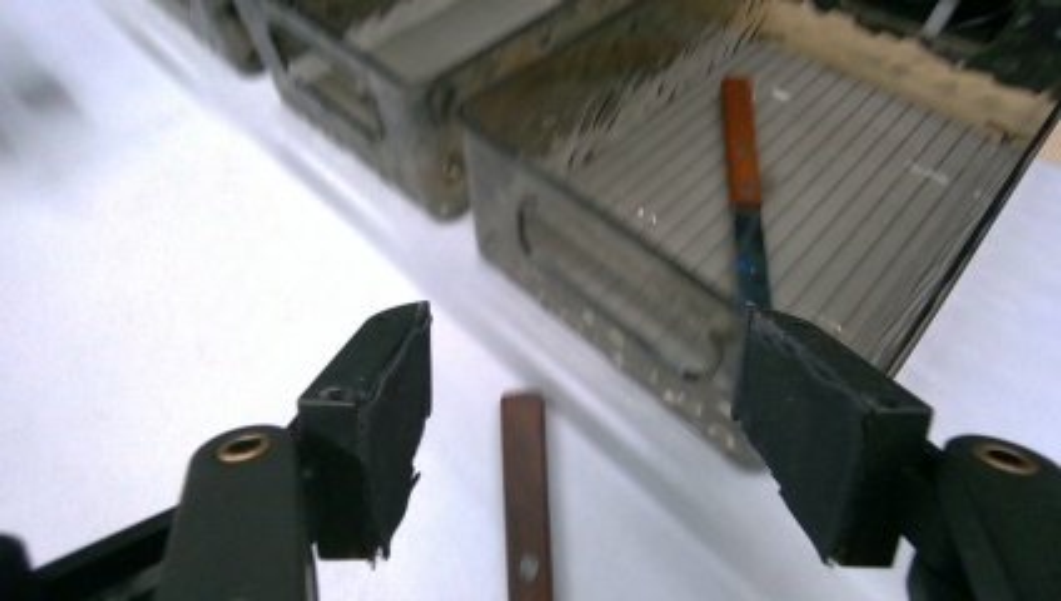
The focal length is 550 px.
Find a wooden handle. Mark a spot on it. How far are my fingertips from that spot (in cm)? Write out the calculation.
Where the fingertips would meet: pixel (573, 332), depth ≈ 11.2 cm
Wooden handle: pixel (521, 406), depth ≈ 20.2 cm
Ahead = object depth - fingertip depth = 20.2 - 11.2 = 9.0 cm
Right of the fingertips ≈ -1.2 cm
Down from the fingertips ≈ 3.3 cm
Distance = sqrt(ahead^2 + right^2 + down^2) = sqrt(9.0^2 + (-1.2)^2 + 3.3^2) = 9.7 cm
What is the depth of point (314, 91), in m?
0.27
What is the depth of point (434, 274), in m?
0.24
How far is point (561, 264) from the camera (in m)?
0.20
